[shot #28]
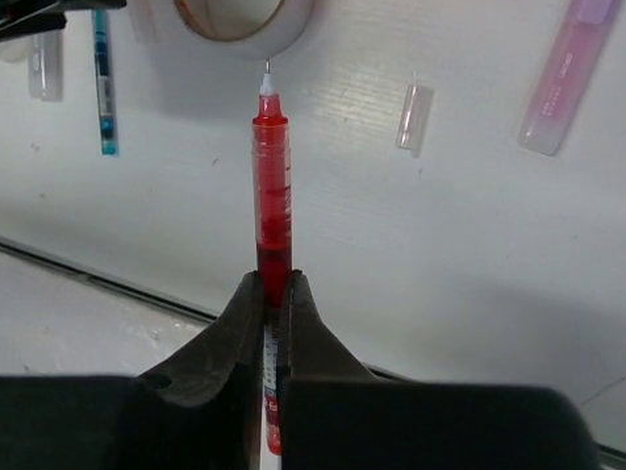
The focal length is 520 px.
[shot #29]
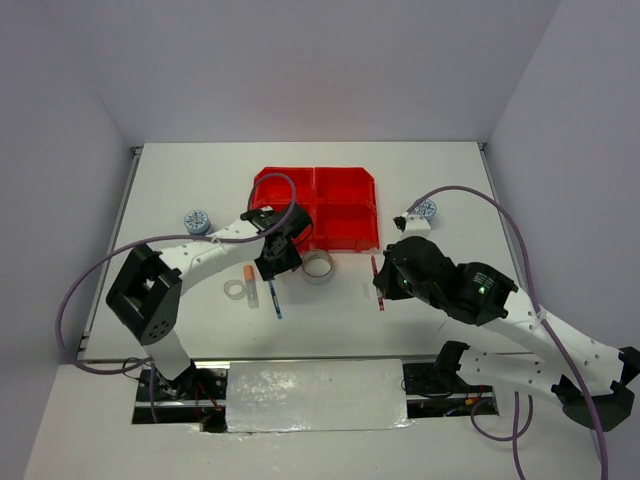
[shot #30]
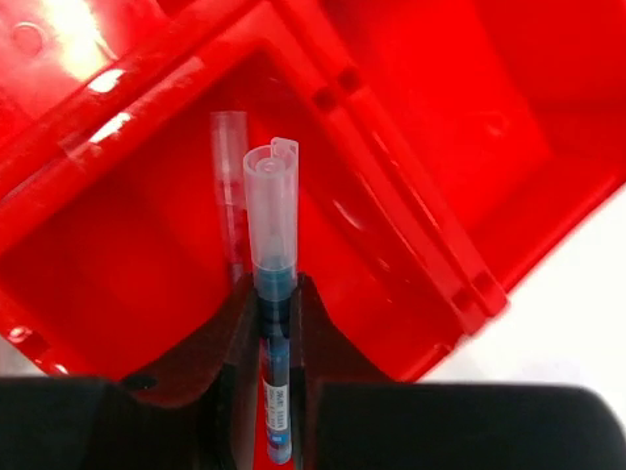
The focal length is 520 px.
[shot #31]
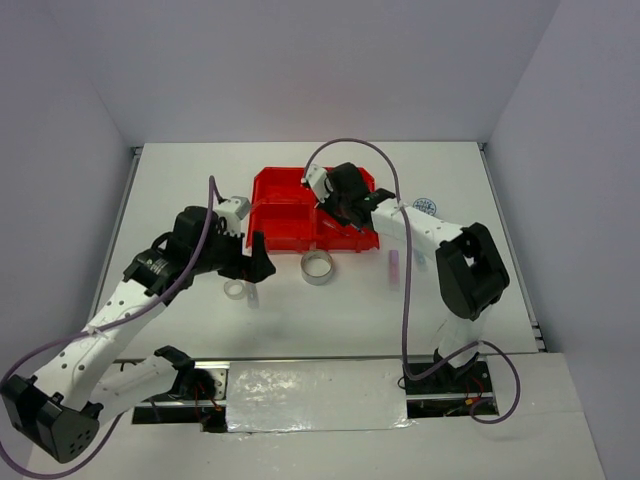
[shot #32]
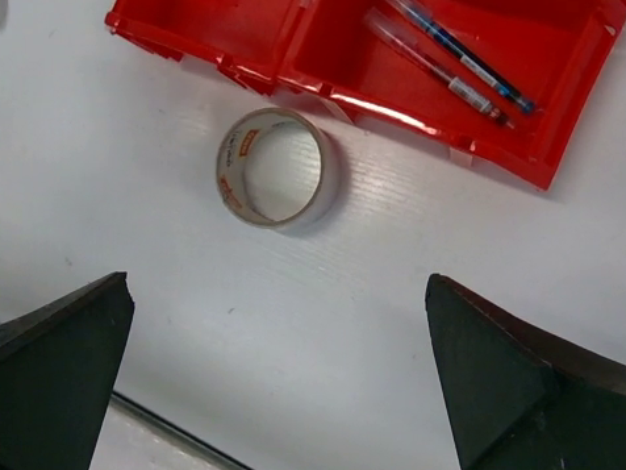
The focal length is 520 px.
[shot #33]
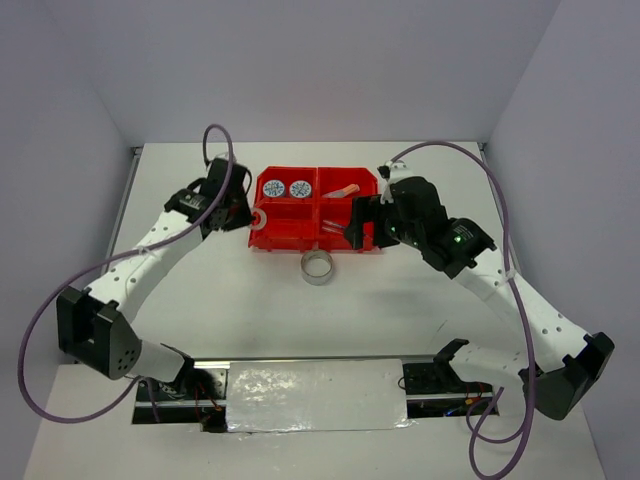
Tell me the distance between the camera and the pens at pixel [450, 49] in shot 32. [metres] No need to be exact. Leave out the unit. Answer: 0.36
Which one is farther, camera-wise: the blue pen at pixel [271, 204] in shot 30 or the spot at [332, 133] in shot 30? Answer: spot at [332, 133] in shot 30
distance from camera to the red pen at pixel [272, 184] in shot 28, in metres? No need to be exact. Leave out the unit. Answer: 0.13
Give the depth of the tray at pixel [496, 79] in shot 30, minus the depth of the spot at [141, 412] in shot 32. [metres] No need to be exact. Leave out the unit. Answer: -0.17
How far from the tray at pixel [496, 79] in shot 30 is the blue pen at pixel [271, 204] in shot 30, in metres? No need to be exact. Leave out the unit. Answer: 0.20
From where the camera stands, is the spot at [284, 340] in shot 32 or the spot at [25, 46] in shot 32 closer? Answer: spot at [284, 340] in shot 32
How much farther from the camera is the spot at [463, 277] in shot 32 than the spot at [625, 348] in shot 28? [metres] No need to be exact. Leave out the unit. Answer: 0.05
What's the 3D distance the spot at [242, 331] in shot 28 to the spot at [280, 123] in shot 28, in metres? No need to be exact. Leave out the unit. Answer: 0.05
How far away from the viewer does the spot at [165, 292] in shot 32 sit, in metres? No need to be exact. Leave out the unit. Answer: 0.43
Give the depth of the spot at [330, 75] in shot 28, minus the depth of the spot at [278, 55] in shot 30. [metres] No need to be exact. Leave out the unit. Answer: 0.19
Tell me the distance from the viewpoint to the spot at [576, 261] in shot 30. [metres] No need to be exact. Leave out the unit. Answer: 0.31
